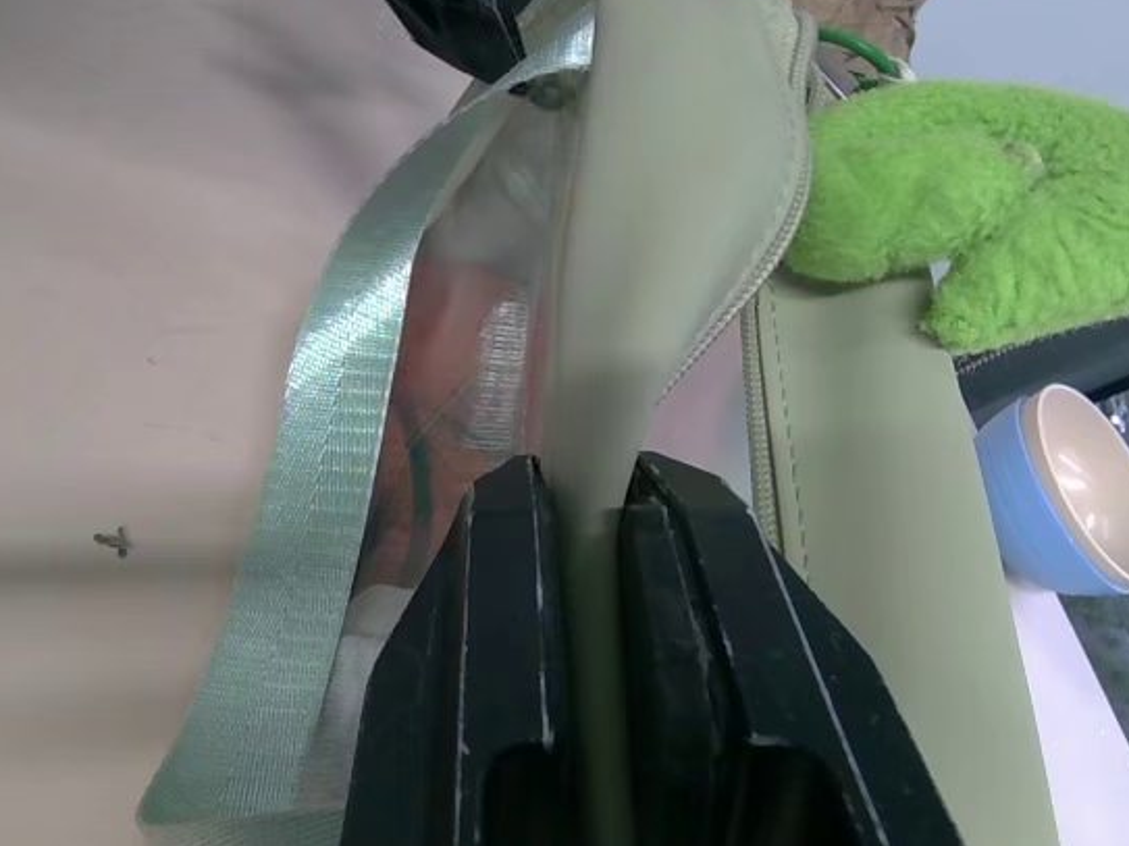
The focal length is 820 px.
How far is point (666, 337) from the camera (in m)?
0.096
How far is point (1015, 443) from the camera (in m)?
0.469
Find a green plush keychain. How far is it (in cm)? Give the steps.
Position in the image: (1038, 188)
Edge pixels: (980, 84), (980, 350)
Size in the image = 350 - 84 = 266 px
Real size: about 5.1 cm
Depth = focal length * real size / size in the image = 820 * 5.1 / 266 = 15.7 cm
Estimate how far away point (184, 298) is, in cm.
23.5
